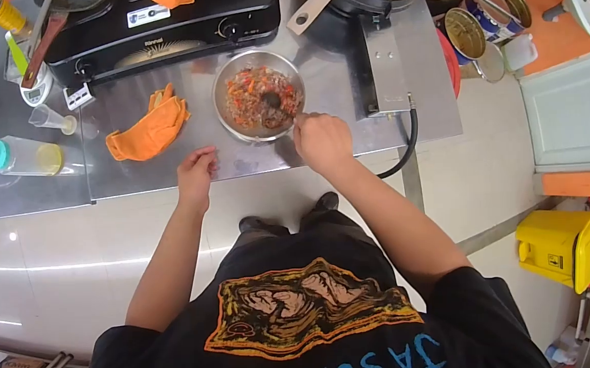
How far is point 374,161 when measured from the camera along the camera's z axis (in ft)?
6.047

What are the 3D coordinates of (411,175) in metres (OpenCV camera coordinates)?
(0.676, -0.034, 1.745)

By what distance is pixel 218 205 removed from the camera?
150.4cm

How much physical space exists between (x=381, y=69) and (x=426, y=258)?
44.6 cm

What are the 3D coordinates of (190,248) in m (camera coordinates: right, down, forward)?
(-0.180, 0.116, 0.525)

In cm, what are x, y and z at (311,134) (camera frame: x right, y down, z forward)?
(2.7, -7.8, 49.3)

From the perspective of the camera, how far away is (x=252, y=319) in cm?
34.0

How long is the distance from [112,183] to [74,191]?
112 mm

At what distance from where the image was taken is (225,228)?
5.111 feet

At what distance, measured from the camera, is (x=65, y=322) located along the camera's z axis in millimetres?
1609

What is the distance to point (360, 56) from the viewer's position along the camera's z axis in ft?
2.573

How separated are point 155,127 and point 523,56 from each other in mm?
2408

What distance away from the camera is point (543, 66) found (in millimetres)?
1679

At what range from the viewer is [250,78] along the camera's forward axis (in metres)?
0.676

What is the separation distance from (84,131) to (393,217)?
0.713 m

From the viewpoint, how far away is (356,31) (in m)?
0.771

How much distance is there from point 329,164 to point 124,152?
1.552 feet
